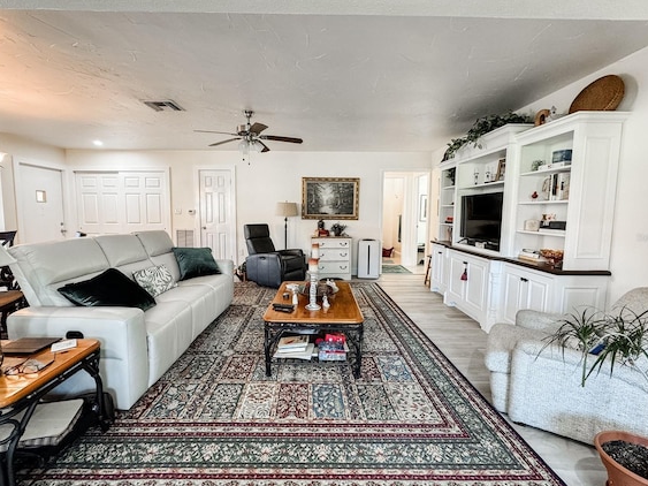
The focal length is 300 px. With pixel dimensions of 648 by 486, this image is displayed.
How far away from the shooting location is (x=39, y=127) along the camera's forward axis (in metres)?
3.91

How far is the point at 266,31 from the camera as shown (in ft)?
6.02

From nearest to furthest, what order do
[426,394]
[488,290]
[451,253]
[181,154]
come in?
[426,394]
[488,290]
[451,253]
[181,154]

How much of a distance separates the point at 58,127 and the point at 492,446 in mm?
5722

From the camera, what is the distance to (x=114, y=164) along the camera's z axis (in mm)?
5548

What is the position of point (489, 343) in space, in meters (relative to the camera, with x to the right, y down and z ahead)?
(1.05, 0.64, 1.97)

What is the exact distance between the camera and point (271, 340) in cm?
224

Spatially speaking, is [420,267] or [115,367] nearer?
[115,367]

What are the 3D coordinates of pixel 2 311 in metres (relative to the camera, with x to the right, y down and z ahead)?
(-2.85, 0.61, 2.55)

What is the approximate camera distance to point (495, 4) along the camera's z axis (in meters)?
1.15

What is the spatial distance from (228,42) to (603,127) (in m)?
2.81

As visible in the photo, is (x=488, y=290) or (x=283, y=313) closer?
(x=283, y=313)

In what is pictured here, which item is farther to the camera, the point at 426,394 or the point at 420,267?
the point at 420,267

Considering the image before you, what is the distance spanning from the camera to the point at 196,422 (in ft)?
5.75

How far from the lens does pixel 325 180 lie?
5.70 meters

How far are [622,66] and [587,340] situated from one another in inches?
86.2

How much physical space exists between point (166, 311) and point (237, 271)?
2.99 meters

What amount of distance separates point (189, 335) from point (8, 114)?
11.7ft

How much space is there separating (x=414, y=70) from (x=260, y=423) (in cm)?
272

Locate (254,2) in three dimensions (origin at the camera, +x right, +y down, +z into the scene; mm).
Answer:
(-268, -923, 1125)

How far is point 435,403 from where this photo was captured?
199 centimetres

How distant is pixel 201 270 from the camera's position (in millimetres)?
3454

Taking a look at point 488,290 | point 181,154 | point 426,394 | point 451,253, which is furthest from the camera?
point 181,154
